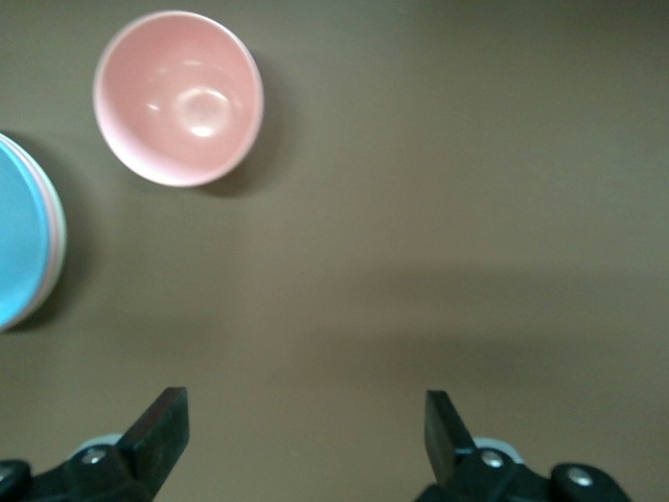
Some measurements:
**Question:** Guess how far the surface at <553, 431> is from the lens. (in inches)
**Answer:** 15.5 inches

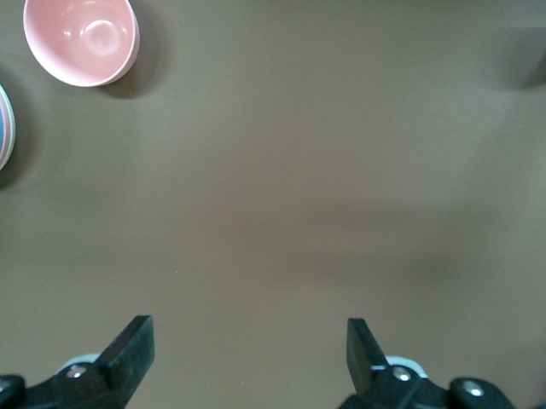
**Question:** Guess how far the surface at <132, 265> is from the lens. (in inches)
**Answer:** 20.2 inches

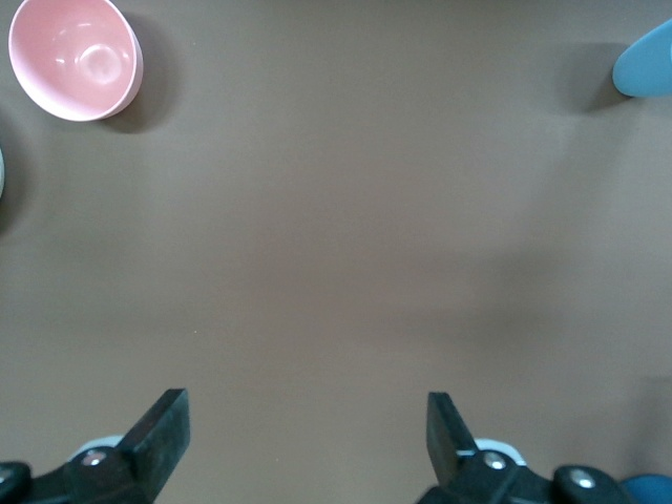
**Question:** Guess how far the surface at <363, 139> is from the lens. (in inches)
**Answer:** 19.3 inches

